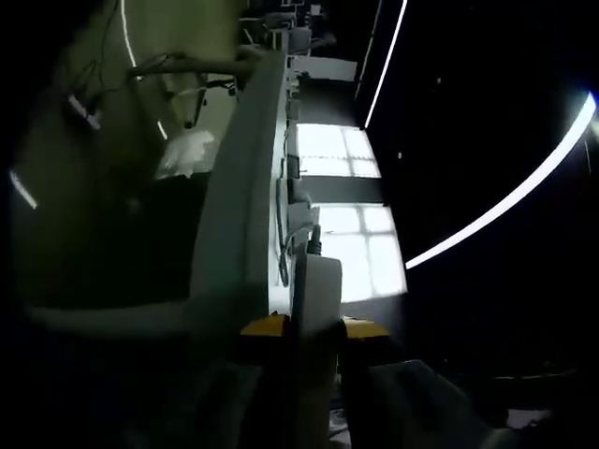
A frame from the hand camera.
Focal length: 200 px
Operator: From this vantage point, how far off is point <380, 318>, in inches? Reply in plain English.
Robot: Seen from the camera, point <380, 318> lies at a depth of 99.1 in.
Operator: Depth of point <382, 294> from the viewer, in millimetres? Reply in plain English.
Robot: Point <382, 294> lies at roughly 2688 mm from the camera.
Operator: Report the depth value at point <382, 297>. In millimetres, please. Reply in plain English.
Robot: Looking through the camera, point <382, 297> is about 2664 mm away.
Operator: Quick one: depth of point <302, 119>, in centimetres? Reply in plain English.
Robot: The distance from the camera to point <302, 119> is 430.6 cm.
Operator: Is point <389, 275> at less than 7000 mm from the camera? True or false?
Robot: True.
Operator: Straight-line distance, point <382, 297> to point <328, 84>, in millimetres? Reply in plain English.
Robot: Point <382, 297> and point <328, 84> sit about 5943 mm from each other.
